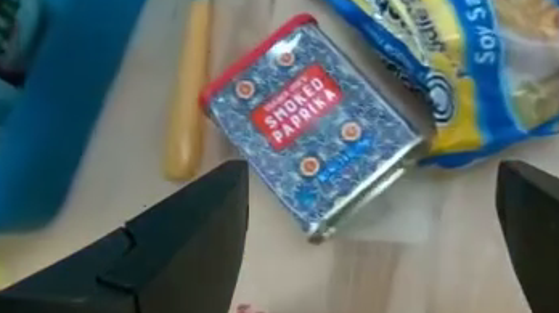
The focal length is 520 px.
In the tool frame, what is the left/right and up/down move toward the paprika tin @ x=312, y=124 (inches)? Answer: 0.7 in to the left, 1.3 in down.
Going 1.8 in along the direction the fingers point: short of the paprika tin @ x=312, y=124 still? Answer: Yes.
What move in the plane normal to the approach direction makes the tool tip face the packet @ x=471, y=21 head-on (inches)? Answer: 2.2 in to the right, 0.1 in up.
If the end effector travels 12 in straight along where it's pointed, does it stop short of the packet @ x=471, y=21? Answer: No.
